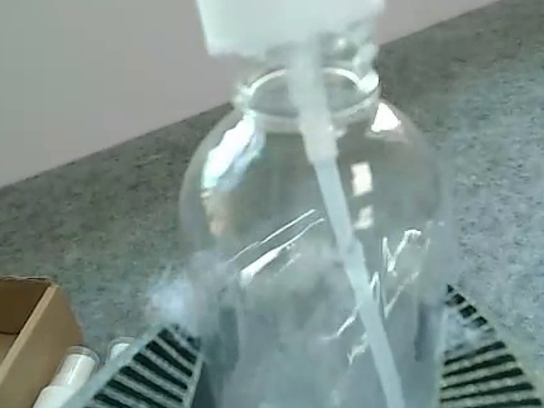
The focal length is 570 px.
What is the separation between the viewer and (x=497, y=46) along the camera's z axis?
0.497 m

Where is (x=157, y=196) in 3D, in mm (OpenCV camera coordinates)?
(-80, -5, 395)

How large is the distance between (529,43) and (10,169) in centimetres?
43.6

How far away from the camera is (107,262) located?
34.8 cm

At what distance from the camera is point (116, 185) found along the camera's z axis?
0.414 meters

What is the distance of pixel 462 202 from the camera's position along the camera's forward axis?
1.128 ft

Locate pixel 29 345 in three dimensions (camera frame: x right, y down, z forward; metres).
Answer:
(-0.108, 0.063, 0.253)

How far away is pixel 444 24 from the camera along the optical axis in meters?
0.547

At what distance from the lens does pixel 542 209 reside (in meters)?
0.329

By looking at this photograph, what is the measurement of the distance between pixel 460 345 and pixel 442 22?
0.512 metres

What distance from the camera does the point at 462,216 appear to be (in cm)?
33.4

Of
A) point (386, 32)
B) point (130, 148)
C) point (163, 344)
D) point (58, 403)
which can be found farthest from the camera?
point (386, 32)

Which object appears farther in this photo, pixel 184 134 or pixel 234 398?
pixel 184 134

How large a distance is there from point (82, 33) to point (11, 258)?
16.4 cm

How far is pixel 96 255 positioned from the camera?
1.165 ft

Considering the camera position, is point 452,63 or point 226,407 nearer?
point 226,407

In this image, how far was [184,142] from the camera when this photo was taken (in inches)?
17.59

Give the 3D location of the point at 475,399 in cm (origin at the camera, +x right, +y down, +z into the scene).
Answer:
(3.1, 3.0, 8.7)

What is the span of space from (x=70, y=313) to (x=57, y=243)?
0.100 m

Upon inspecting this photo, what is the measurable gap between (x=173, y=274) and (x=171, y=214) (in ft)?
0.189

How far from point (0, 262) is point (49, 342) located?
121mm

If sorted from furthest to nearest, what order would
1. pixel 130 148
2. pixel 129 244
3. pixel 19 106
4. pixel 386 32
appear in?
pixel 386 32 > pixel 130 148 > pixel 19 106 > pixel 129 244
